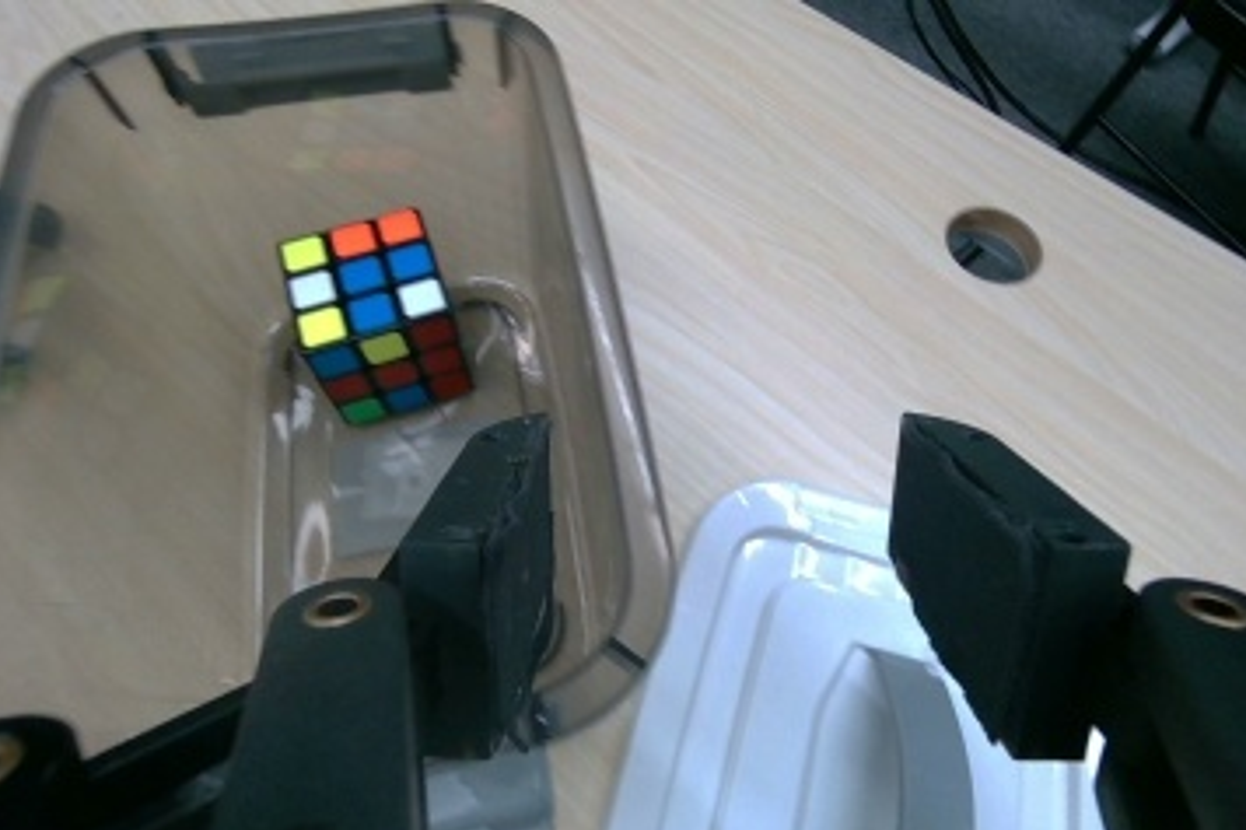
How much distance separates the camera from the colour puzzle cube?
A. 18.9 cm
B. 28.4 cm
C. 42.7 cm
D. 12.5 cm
B.
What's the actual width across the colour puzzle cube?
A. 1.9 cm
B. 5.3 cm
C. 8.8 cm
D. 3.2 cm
B.
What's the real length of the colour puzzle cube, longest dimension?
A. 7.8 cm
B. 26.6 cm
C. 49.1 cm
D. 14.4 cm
A.
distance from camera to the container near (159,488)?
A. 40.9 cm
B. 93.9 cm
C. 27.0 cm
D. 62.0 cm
C.
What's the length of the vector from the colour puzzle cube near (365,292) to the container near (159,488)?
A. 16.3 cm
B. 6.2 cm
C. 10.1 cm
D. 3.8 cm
C.
